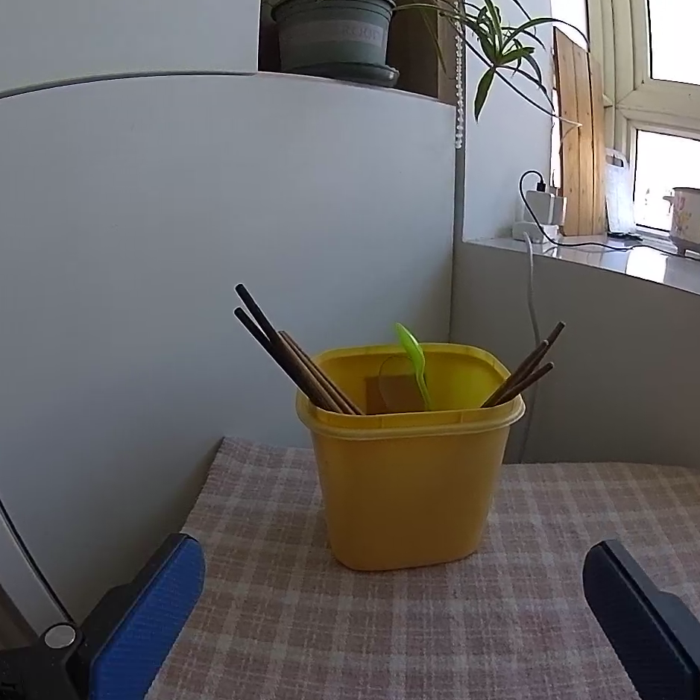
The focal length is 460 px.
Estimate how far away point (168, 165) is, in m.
0.311
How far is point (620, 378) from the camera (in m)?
0.525
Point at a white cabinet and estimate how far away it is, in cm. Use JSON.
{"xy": [165, 276], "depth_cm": 35.0}
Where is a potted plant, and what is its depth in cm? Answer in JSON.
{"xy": [344, 22], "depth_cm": 37.2}
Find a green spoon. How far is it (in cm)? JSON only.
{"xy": [416, 365], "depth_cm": 34.6}
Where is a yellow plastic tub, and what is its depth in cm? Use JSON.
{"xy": [411, 470], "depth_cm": 27.9}
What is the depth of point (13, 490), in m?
0.293
